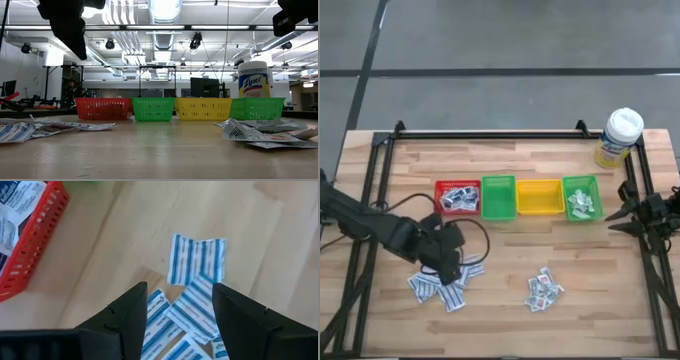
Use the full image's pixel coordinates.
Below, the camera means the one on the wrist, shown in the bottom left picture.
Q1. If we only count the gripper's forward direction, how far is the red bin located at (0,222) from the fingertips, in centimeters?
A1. Something like 8.8 cm.

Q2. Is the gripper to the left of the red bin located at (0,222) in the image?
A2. no

